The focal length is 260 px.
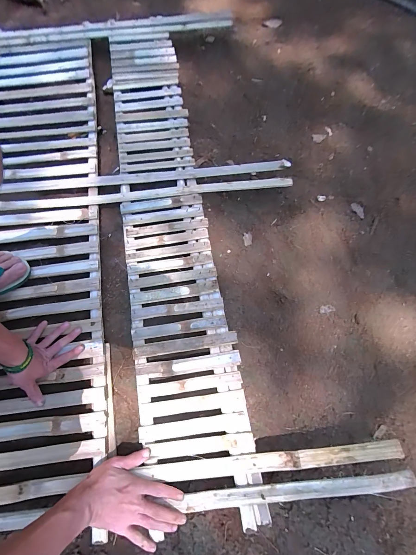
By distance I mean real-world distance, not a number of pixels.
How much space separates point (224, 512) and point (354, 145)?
104.7cm

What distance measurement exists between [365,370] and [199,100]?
938 millimetres

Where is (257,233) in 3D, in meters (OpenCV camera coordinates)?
(0.124, -0.113, 0.750)

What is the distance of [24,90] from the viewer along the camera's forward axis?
0.83 metres

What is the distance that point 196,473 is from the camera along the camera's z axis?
1.453ft

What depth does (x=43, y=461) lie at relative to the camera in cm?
41.6

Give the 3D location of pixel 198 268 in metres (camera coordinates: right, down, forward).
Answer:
(-0.031, -0.018, 0.632)

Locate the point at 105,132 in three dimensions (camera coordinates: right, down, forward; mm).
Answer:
(-342, -462, 834)

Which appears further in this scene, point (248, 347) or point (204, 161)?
point (204, 161)

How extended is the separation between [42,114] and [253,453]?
1121 millimetres

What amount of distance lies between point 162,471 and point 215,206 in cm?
64.9

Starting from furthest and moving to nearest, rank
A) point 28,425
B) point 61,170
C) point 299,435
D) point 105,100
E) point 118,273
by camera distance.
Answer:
1. point 105,100
2. point 61,170
3. point 118,273
4. point 299,435
5. point 28,425

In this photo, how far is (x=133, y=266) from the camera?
618 mm

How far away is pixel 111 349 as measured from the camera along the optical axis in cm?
54.8

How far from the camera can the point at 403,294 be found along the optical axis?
2.399 ft

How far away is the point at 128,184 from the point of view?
0.72 metres

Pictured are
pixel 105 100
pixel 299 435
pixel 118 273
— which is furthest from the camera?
pixel 105 100

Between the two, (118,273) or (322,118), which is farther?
(322,118)

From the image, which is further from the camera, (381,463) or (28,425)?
(381,463)

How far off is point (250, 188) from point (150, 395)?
58.5 cm

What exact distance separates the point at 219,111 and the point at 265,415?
0.93 m

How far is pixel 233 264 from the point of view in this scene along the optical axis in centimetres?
70.9

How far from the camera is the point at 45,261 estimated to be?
59.4 cm
